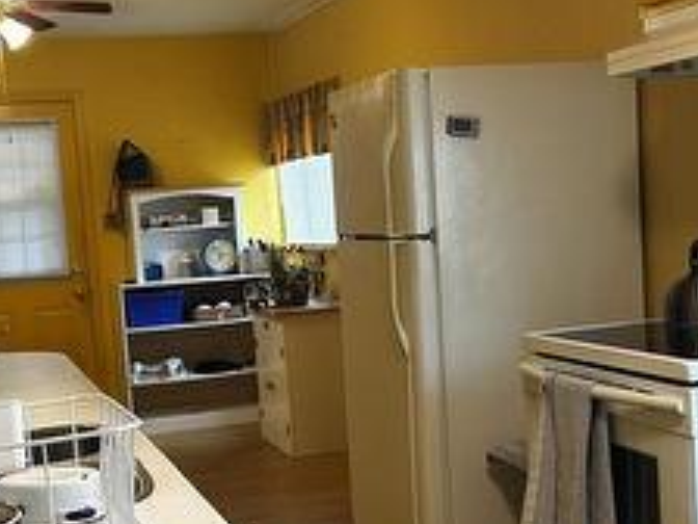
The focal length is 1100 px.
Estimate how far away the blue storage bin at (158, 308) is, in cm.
678.9
